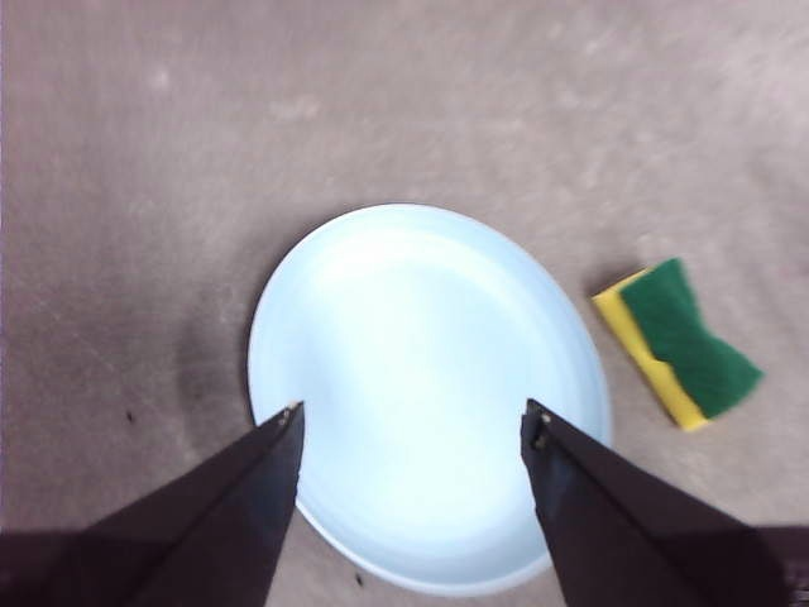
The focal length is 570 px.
Is the sponge located at <698, 373> positioned to the left or right of the gripper in this frame?
right
What's the approach distance from the fingertips to the plate located at <413, 328>, in cm? Round it. Leave out the unit.
20
At what distance from the camera does the sponge located at <698, 373> appear, in cm? Round it. Leave out the unit.
37
